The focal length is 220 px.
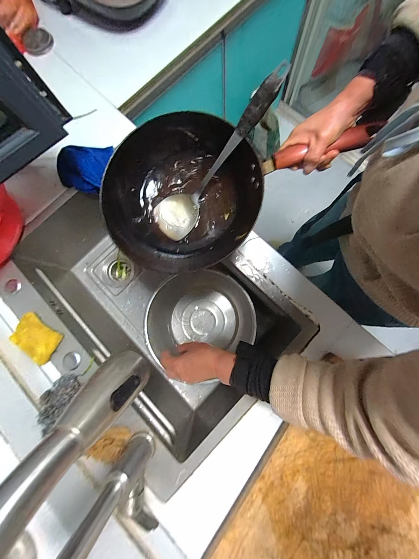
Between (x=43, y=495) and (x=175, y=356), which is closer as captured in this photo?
(x=43, y=495)

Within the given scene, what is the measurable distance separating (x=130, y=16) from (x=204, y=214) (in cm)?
60.2

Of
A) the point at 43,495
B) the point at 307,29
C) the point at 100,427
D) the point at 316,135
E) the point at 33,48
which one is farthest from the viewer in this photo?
the point at 307,29

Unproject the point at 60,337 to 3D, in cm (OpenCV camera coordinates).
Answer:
(-32.2, 12.1, 48.2)

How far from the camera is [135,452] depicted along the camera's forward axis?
39.6cm

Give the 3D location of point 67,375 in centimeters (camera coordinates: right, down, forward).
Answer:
(-29.6, 19.6, 47.1)

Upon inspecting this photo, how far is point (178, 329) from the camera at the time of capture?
663mm

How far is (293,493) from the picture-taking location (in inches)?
15.22

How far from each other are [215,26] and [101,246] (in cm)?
71.9

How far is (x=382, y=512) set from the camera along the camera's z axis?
376 millimetres

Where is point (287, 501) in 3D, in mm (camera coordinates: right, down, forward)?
(134, 375, 385)

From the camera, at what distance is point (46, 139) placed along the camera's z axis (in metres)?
0.35

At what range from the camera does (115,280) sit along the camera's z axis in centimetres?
73.9

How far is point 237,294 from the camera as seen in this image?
581mm

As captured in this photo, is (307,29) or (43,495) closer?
(43,495)

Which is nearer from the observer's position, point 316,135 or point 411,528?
point 316,135

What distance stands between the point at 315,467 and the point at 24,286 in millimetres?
700

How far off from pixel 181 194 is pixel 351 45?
65.88 inches

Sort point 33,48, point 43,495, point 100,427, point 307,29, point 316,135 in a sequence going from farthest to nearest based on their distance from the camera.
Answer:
point 307,29, point 33,48, point 316,135, point 100,427, point 43,495

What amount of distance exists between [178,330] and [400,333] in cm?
54.0

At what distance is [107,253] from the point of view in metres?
0.73

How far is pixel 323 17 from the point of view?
0.94 meters

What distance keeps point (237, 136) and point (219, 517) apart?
741mm
